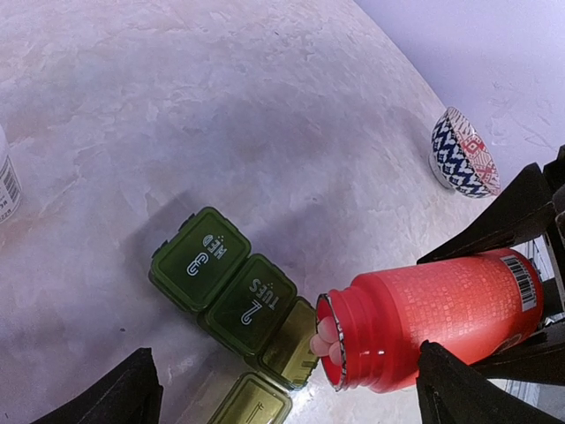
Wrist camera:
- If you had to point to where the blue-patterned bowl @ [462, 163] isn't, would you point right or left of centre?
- left
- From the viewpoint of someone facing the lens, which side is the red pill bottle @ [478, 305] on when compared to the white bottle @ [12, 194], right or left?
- left
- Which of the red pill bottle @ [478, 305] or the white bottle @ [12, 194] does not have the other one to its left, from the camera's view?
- the white bottle
